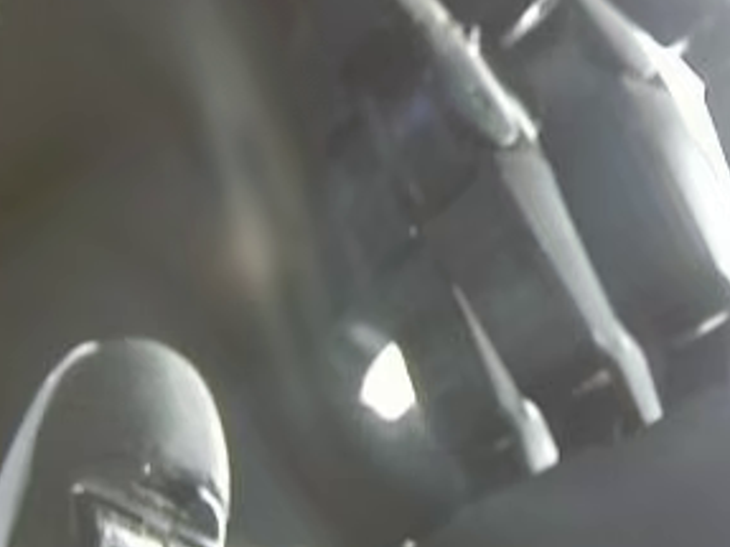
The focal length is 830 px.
Input: Estimate depth: pixel (222,21).
Output: Around 83.8 cm.
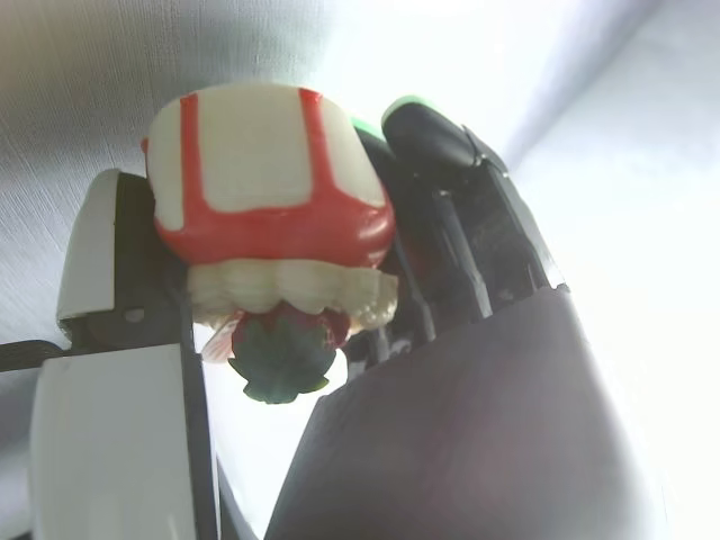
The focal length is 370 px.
Input: Estimate depth: pixel (30,145).
Output: Around 9.6 cm.
